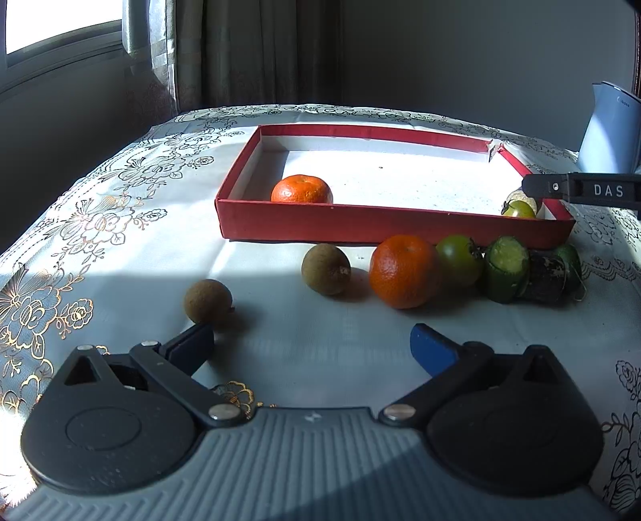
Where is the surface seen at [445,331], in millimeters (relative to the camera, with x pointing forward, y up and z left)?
(158, -45, -77)

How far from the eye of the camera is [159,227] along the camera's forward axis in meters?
0.235

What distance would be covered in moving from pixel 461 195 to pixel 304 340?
236 mm

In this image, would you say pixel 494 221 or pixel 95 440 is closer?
pixel 95 440

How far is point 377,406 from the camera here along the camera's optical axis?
0.411 ft

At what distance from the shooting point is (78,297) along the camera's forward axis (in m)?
0.167

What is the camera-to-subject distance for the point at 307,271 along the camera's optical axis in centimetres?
17.4

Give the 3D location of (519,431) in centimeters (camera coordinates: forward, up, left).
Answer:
(4.4, -3.8, -4.4)

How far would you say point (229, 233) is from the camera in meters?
0.215

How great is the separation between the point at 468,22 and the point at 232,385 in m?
1.445

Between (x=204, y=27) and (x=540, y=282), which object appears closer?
(x=540, y=282)

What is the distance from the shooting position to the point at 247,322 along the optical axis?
16.4cm

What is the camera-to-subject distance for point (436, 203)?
0.885 feet

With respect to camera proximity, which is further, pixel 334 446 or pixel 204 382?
pixel 204 382

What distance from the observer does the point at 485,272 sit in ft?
0.553

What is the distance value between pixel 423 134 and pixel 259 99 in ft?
2.069

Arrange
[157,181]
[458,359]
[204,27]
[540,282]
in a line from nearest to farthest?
[458,359]
[540,282]
[157,181]
[204,27]

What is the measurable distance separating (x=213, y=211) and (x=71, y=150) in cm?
63.2

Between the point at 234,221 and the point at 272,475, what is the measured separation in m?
0.183

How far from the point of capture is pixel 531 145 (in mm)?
513

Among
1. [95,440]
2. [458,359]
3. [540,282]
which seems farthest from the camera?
[540,282]

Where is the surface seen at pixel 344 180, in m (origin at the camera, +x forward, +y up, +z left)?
(0.293, 0.075, -0.032)

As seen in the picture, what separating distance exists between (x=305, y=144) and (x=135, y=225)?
219 millimetres
